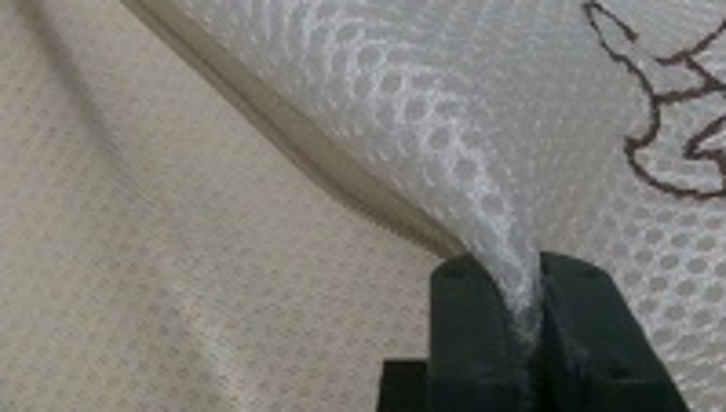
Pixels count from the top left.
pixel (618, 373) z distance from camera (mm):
74
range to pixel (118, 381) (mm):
154
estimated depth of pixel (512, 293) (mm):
97
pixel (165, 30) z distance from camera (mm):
177
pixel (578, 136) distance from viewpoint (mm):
173
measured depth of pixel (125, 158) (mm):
179
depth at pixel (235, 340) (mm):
159
